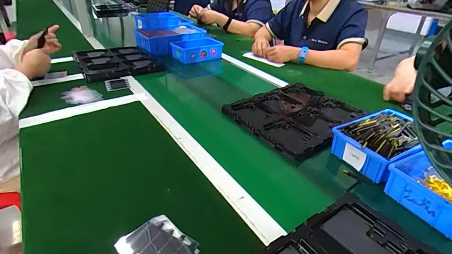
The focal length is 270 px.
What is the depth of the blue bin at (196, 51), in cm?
118.8
